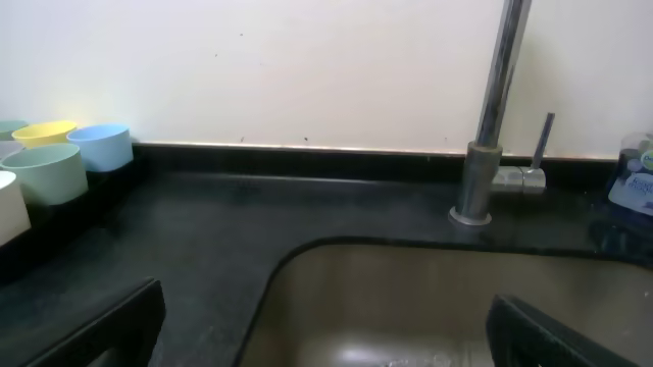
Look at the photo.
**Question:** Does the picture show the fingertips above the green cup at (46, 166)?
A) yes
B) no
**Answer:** B

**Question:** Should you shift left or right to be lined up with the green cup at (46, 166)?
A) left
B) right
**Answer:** A

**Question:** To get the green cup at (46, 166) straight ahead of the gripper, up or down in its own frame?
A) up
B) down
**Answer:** B

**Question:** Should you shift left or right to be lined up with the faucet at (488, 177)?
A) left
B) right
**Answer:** B

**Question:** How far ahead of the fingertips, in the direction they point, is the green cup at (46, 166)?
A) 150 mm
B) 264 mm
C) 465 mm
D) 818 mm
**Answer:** B

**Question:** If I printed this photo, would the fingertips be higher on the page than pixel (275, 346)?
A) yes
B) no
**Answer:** A

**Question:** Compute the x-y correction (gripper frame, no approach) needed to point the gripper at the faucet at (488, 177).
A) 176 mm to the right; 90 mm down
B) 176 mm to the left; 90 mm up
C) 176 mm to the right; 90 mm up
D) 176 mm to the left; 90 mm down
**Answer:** A

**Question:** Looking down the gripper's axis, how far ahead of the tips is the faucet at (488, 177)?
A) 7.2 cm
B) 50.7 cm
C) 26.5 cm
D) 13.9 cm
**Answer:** C

